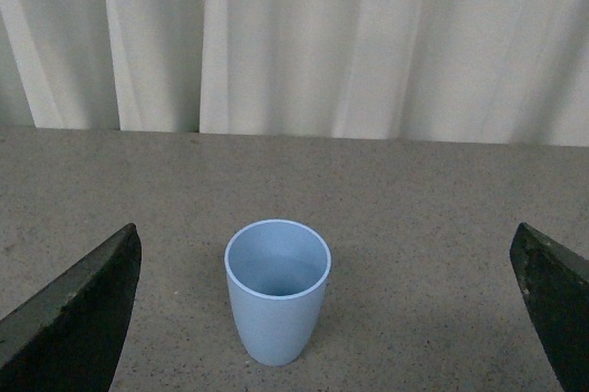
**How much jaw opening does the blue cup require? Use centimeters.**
6.5

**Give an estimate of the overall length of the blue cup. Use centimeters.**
11.3

